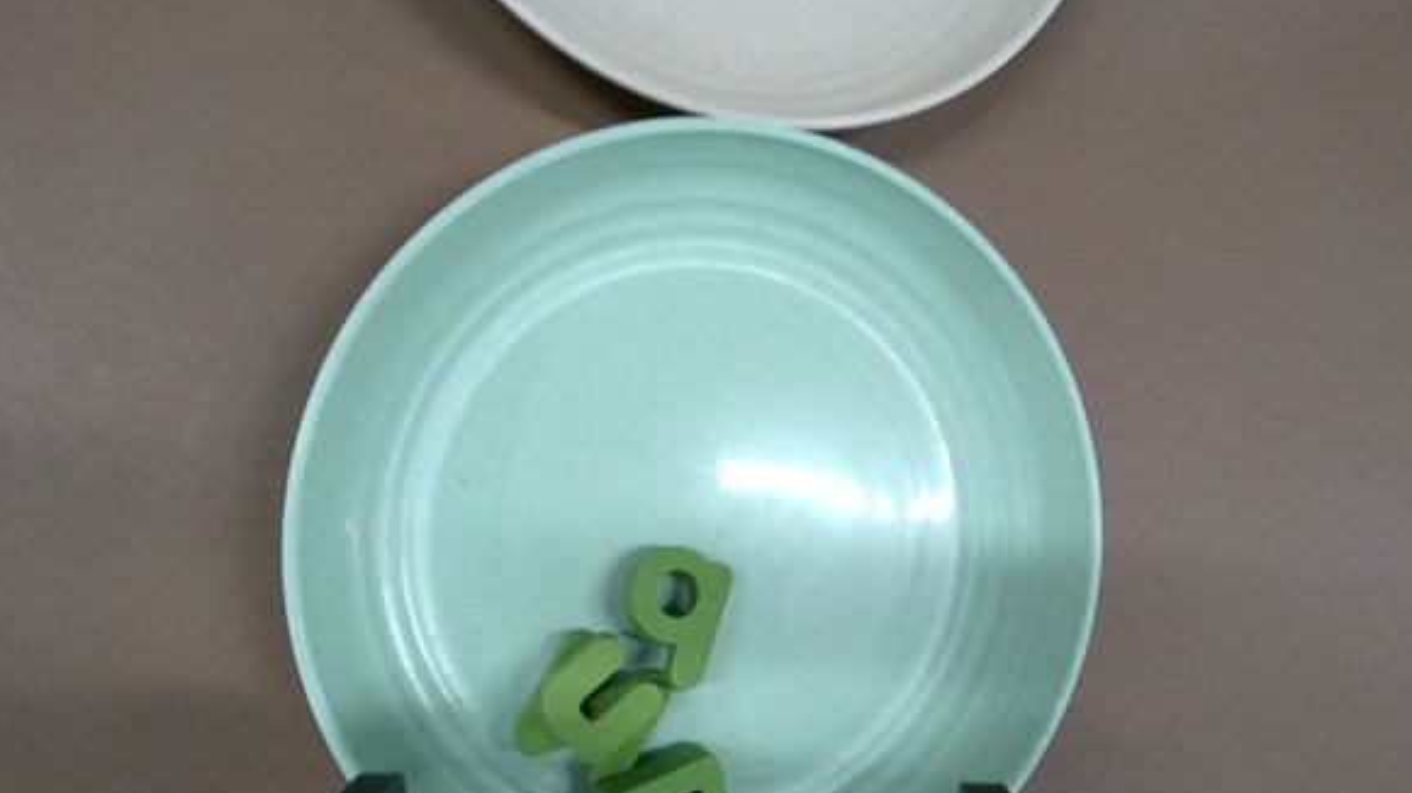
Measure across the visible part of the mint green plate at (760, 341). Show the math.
Physical span ≈ 19.8 cm
Edges: (283, 542), (1101, 542)
Span in pixels = 1101 - 283 = 818 px
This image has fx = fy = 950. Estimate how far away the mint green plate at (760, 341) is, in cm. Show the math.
Depth = focal length · physical span / span in pixels = 950 · 19.8 / 818 = 23.0 cm
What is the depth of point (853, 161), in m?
0.229
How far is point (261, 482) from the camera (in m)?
0.217
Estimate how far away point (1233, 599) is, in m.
0.294
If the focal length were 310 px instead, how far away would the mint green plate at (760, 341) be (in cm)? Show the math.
Depth = focal length · physical span / span in pixels = 310 · 19.8 / 818 = 7.5 cm
